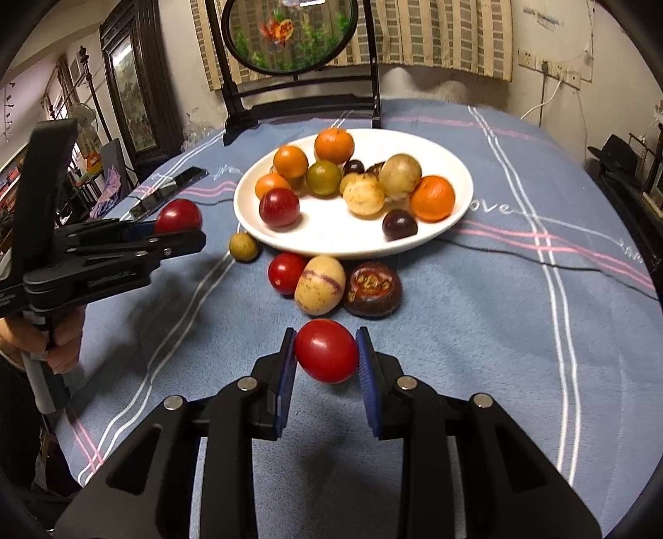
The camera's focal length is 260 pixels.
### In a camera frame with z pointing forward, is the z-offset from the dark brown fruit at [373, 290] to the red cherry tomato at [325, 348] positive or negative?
Negative

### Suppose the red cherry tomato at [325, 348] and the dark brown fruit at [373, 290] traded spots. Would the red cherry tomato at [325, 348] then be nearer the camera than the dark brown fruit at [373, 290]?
No

